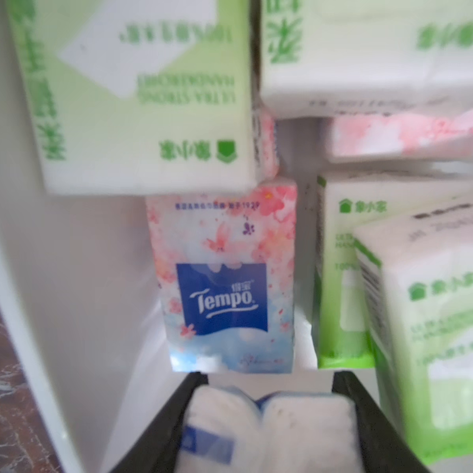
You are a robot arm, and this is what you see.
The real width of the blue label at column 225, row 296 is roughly 3 centimeters.
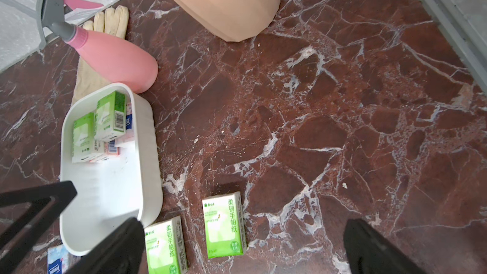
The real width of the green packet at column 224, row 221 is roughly 6 centimeters.
